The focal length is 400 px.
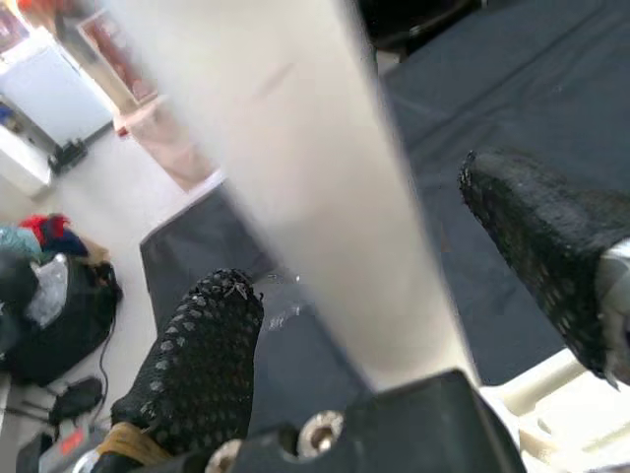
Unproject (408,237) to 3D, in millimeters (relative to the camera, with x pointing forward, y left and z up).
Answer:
(91, -21, -1)

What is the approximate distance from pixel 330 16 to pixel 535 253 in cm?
5.3

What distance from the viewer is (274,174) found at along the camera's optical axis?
0.079m

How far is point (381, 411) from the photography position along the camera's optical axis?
0.147 ft

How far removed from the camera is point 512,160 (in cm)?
8.5

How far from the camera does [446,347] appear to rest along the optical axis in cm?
11.4

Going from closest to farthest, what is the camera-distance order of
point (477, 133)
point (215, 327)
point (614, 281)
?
point (614, 281) < point (215, 327) < point (477, 133)

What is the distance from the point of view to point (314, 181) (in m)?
0.080

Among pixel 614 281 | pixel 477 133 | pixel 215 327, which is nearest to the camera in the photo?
pixel 614 281

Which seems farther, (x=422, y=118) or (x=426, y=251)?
(x=422, y=118)

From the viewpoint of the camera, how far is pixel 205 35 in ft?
0.202

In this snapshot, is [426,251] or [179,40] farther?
[426,251]

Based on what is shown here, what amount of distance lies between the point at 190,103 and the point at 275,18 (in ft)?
0.065

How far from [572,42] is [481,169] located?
65.8 cm

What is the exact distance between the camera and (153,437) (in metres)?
0.063

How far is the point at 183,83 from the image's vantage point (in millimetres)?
66

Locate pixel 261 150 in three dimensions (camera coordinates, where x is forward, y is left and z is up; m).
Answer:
(0.075, 0.010, 0.015)

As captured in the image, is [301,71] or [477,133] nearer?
[301,71]

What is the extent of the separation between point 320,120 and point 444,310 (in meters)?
0.063

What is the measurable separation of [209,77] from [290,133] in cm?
1.7

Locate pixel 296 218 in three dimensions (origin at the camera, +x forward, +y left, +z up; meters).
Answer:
(0.085, 0.004, 0.003)

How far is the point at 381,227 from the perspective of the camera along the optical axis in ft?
0.285

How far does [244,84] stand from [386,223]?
41 millimetres
